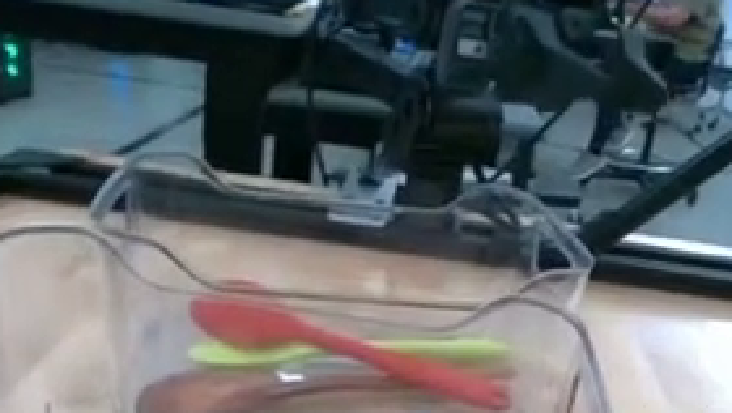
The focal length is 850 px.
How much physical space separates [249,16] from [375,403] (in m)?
0.75

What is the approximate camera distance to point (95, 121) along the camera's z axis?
390.1 centimetres

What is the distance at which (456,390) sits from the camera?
48.3cm

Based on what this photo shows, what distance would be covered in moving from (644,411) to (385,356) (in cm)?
16.6

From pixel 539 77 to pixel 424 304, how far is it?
7.67 inches

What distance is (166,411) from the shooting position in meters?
0.44

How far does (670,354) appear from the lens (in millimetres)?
597

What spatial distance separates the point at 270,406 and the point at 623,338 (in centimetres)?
29.2

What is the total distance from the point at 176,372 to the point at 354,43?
0.50 metres

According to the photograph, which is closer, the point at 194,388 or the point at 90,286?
the point at 194,388

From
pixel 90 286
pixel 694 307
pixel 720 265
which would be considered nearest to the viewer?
pixel 90 286

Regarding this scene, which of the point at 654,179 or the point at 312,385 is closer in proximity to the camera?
the point at 312,385

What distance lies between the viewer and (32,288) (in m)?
0.58

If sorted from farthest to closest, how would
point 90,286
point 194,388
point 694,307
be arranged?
point 694,307 → point 90,286 → point 194,388

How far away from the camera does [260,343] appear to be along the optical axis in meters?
0.49

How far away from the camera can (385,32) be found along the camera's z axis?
86.8 centimetres

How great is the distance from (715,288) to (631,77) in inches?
10.99

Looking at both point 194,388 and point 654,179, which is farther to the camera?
point 654,179

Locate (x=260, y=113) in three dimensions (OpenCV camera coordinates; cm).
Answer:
(-13.2, -11.6, 113.3)

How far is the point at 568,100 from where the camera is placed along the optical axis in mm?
538

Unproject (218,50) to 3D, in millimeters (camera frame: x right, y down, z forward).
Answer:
(-180, -191, 1116)

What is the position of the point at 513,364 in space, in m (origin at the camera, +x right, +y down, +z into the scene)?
(0.095, 0.102, 0.531)

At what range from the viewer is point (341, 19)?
3.067 feet
